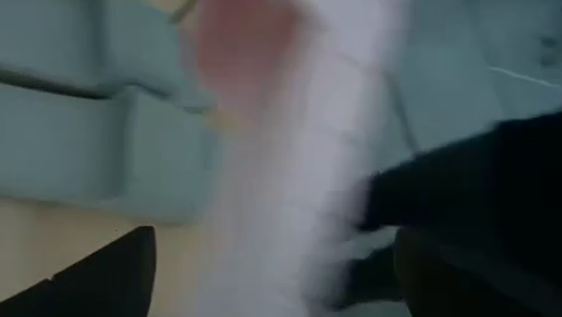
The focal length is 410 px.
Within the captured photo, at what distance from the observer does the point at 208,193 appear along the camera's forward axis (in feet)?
1.181

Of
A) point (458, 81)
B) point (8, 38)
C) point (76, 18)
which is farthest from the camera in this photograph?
point (458, 81)

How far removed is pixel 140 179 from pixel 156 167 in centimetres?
1.7

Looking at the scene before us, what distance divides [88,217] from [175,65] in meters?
0.154

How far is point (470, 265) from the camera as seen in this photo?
0.274 ft

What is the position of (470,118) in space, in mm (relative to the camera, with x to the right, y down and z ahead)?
(1346, -284, 3070)

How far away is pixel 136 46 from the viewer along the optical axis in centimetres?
33.5

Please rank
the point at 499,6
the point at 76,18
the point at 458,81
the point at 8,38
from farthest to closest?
the point at 499,6
the point at 458,81
the point at 76,18
the point at 8,38

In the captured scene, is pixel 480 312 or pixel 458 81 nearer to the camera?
pixel 480 312

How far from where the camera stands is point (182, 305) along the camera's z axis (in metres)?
0.352

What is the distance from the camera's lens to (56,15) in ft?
1.087

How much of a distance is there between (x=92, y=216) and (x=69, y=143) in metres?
0.064

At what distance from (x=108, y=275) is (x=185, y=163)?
27.1cm

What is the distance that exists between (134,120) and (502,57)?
4034 mm

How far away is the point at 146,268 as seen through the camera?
0.303 feet

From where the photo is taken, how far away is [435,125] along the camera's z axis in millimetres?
2664

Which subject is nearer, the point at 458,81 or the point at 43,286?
the point at 43,286

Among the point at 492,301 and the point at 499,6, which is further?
the point at 499,6

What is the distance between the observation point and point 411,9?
3041 mm

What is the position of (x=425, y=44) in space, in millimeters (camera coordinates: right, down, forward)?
(986, -780, 2960)

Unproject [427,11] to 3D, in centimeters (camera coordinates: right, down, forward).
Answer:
(107.0, -107.4, 316.7)

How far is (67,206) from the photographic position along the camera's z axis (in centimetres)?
31.4

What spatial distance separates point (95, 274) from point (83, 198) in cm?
25.9
